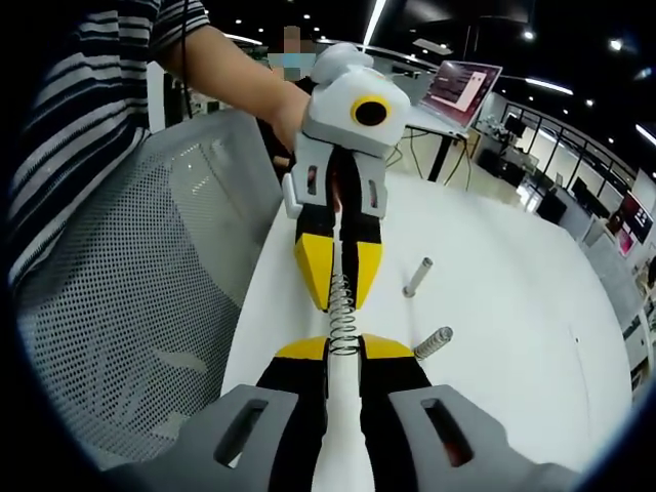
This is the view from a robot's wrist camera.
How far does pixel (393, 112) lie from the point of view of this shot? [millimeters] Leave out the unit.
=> 129
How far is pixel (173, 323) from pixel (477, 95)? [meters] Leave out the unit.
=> 0.752
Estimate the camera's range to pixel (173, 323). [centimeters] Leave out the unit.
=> 15.6
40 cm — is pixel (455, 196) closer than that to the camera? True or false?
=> False
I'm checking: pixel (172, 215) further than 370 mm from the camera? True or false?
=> False
